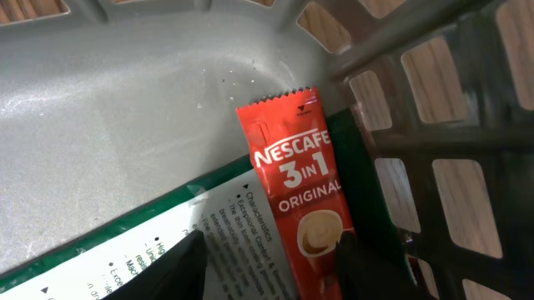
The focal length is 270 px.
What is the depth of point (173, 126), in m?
0.094
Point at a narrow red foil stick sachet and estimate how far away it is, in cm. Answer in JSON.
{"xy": [282, 121], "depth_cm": 9.5}
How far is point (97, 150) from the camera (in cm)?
8.9
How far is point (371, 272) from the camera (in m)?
0.065
